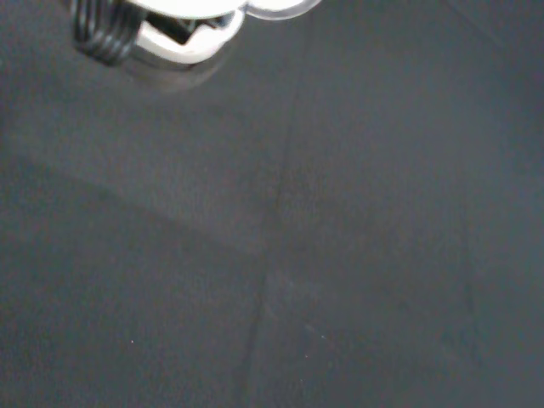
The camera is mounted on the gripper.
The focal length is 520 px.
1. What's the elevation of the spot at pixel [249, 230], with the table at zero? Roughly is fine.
The spot at pixel [249, 230] is 0.00 metres above the table.
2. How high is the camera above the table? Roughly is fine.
The lens's height over the table is 0.29 metres.
